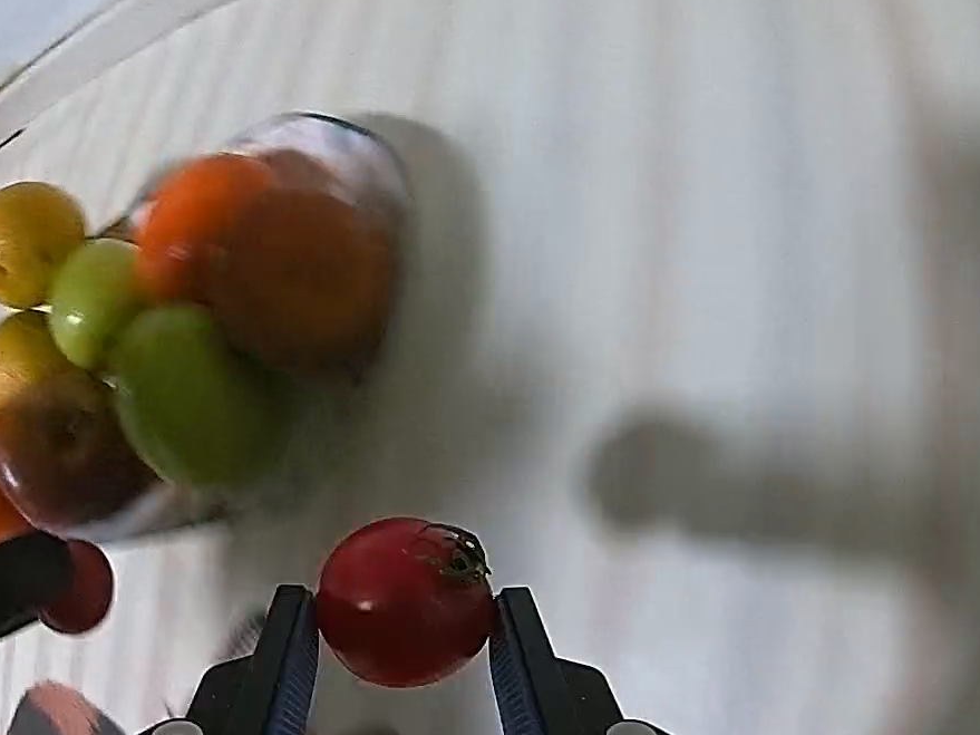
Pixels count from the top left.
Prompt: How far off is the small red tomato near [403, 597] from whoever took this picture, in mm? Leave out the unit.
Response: 106

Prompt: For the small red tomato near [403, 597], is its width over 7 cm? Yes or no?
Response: no

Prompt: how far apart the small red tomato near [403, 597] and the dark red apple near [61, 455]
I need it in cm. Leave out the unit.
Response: 18

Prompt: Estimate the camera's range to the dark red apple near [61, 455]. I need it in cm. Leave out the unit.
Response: 24

